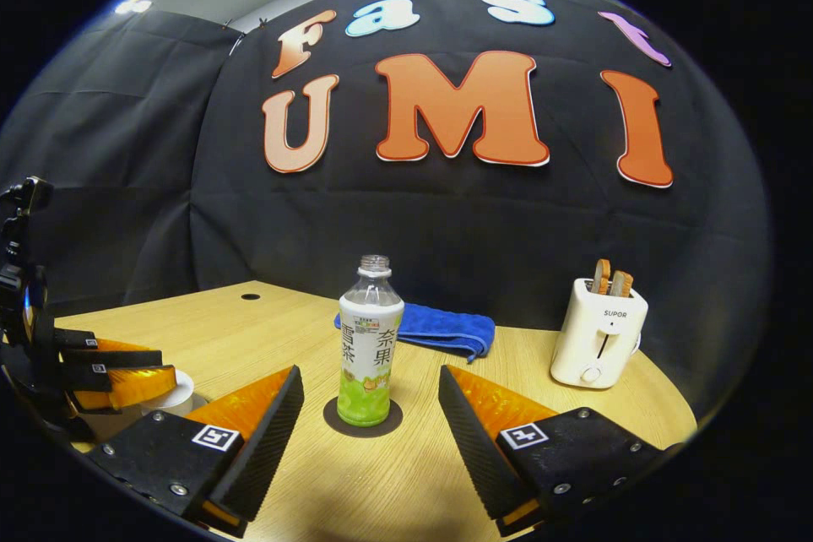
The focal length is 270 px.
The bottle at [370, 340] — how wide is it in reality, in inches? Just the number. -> 1.8
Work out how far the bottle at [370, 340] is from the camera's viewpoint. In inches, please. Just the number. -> 8.2
